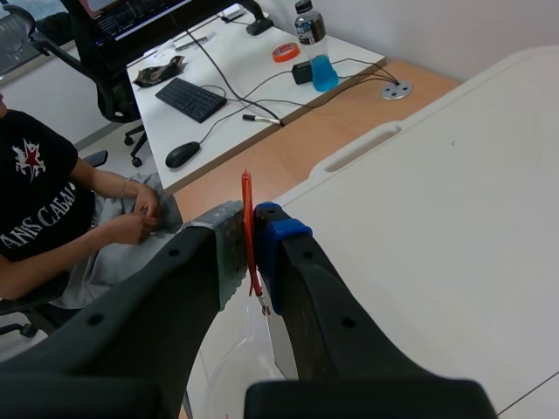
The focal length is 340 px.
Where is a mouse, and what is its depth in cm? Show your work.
Position in the image: (183, 153)
Endpoints: (167, 164), (198, 143)
Span in pixels = √((198 - 167)² + (164 - 143)²) = 37 px
Actual span ≈ 10.0 cm
Depth = focal length · actual span / span in pixels = 340 · 10.0 / 37 = 91.9 cm
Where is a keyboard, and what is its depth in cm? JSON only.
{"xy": [196, 102], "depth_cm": 111.1}
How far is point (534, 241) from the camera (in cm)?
26.7
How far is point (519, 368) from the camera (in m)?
0.219
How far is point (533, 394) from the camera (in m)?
0.209
